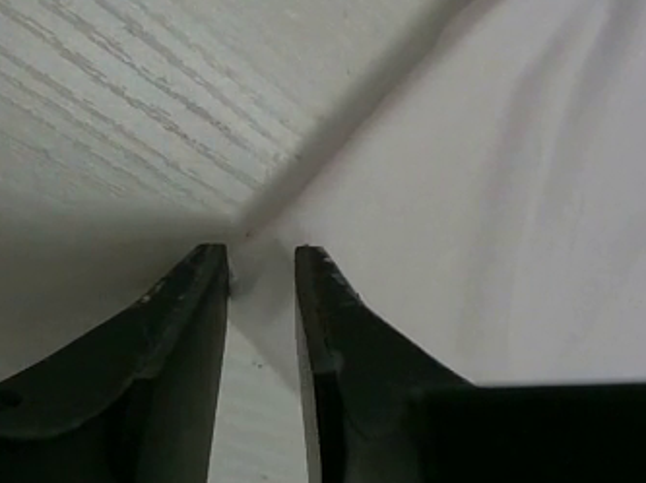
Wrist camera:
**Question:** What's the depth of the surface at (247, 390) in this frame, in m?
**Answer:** 0.169

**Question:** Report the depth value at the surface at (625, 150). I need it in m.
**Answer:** 0.238

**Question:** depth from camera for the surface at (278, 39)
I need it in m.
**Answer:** 0.151

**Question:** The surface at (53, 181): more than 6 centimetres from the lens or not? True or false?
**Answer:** true

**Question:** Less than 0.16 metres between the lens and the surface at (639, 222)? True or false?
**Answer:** false

